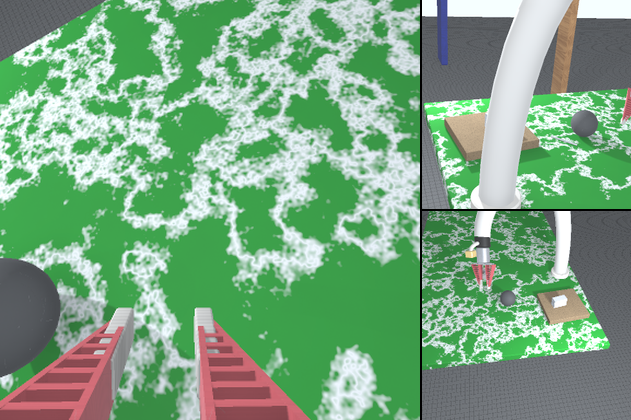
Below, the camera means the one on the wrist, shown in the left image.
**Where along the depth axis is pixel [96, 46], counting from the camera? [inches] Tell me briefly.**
Pixel [96, 46] is at a depth of 10.9 in.

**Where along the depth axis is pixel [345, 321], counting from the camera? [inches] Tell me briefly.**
Pixel [345, 321] is at a depth of 6.7 in.

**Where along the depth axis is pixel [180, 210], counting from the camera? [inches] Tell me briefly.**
Pixel [180, 210] is at a depth of 8.2 in.

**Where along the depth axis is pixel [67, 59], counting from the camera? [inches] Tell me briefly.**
Pixel [67, 59] is at a depth of 10.9 in.

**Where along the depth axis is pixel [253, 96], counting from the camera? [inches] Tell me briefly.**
Pixel [253, 96] is at a depth of 9.1 in.

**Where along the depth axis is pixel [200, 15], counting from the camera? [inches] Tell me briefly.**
Pixel [200, 15] is at a depth of 10.6 in.

